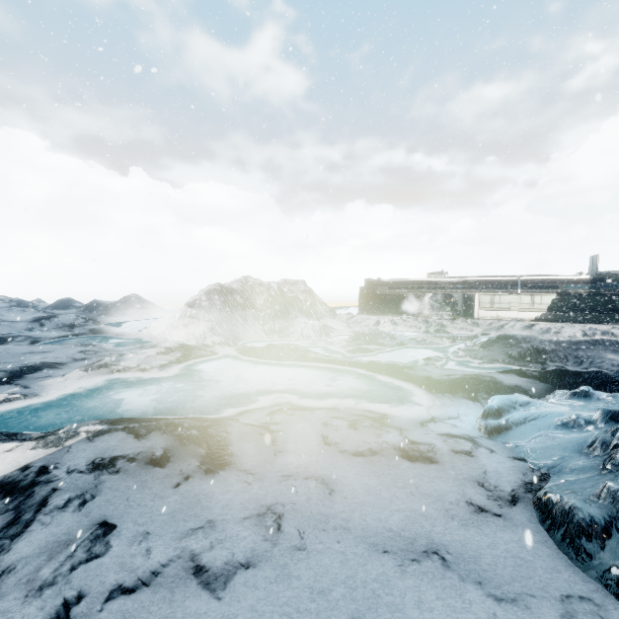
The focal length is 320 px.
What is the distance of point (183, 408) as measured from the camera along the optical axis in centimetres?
1321

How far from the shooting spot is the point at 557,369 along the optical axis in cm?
1435

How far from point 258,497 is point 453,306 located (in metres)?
43.5

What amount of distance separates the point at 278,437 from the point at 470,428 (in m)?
6.14

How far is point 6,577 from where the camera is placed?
4.76 metres

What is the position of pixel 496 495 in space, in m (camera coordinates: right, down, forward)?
(4.02, 4.02, 6.78)

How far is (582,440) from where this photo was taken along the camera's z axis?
7.80m

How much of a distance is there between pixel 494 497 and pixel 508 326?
1127 inches

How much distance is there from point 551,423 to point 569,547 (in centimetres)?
481

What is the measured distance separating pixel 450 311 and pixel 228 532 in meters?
43.3

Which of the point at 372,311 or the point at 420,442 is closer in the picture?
the point at 420,442

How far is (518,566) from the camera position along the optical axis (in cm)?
518

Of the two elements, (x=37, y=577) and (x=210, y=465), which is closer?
(x=37, y=577)

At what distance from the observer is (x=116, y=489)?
6.74 meters

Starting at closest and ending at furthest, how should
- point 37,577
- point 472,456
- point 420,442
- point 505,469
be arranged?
point 37,577 → point 505,469 → point 472,456 → point 420,442

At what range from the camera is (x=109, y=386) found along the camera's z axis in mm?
15851

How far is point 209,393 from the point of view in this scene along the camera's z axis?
15092mm

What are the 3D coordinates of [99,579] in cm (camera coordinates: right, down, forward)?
(-319, 410, 475)

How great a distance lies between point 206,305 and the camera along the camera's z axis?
93.5 ft

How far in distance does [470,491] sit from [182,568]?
19.4 ft

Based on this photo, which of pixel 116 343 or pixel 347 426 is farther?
pixel 116 343

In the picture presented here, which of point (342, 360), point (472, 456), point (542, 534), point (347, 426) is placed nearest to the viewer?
point (542, 534)

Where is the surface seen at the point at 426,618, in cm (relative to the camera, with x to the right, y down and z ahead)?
(160, 422, 427)
